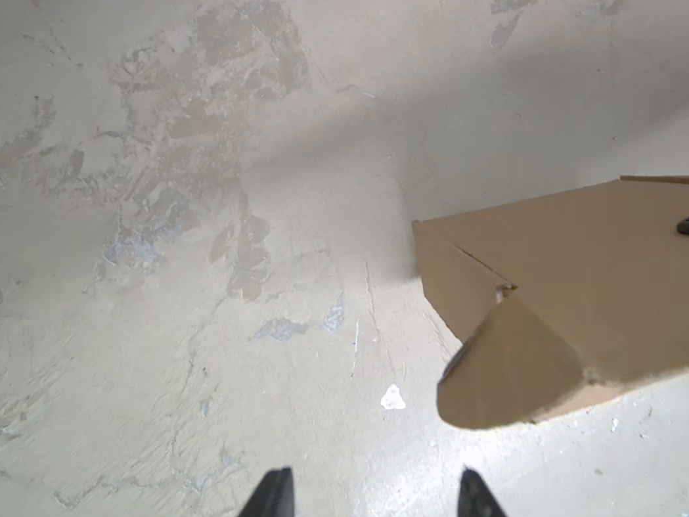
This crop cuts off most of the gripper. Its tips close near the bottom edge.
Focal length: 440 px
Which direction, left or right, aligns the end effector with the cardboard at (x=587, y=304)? My answer: right.
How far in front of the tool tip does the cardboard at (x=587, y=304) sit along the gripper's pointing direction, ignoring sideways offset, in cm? Estimated 4.8 centimeters.
